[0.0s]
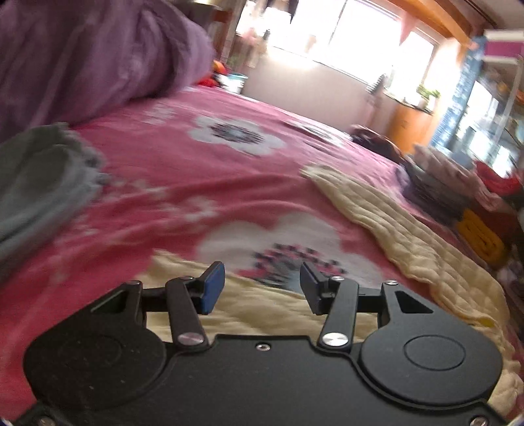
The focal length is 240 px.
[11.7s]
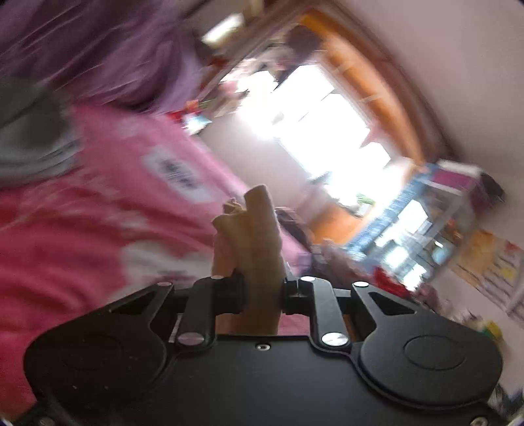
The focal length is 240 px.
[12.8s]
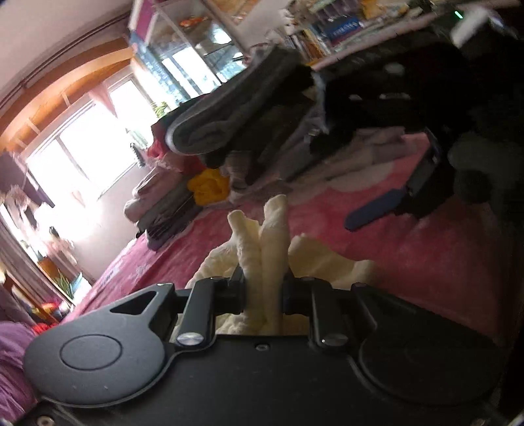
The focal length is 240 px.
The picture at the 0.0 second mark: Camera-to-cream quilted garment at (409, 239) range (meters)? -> 0.356 metres
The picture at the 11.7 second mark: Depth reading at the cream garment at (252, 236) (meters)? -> 0.124 metres
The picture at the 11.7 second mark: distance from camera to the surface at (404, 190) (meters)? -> 2.284 metres
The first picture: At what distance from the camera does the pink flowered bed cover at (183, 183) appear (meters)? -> 0.305 metres
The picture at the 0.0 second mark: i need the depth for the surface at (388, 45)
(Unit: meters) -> 2.529 metres
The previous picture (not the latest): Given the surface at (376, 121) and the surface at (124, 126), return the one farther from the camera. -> The surface at (376, 121)
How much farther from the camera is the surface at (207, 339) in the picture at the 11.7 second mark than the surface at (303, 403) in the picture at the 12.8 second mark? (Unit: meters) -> 0.022 metres
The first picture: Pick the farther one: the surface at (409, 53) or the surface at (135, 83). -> The surface at (409, 53)
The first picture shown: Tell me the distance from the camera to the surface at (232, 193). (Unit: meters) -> 0.323 metres
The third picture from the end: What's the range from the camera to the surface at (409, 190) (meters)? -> 0.579 metres
